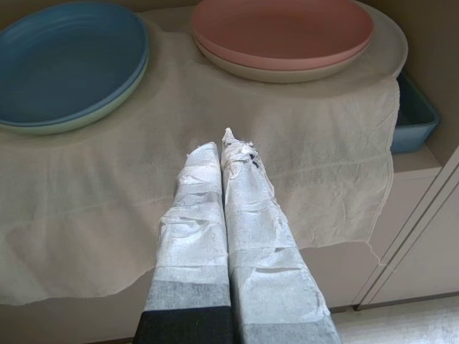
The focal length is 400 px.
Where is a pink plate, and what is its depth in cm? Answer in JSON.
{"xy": [277, 28], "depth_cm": 45.3}
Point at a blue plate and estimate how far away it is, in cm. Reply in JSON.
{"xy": [61, 63], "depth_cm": 43.2}
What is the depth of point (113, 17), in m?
0.45
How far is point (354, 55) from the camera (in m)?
0.37
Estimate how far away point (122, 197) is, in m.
0.37
